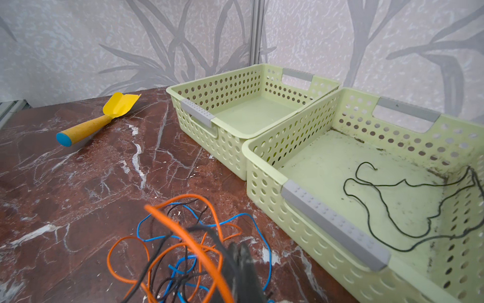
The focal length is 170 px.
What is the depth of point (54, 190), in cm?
24.2
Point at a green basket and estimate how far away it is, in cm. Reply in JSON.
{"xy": [303, 158], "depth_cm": 30.0}
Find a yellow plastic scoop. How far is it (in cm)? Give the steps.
Position in the image: (121, 102)
Endpoints: (61, 144), (132, 94)
Size in pixels = sqrt((132 - 61)^2 + (144 - 94)^2) = 87 px
True size ≈ 19.5 cm
Distance = focal length * true size / size in pixels = 170 * 19.5 / 87 = 38.1 cm
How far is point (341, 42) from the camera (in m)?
0.431
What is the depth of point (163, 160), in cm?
29.1
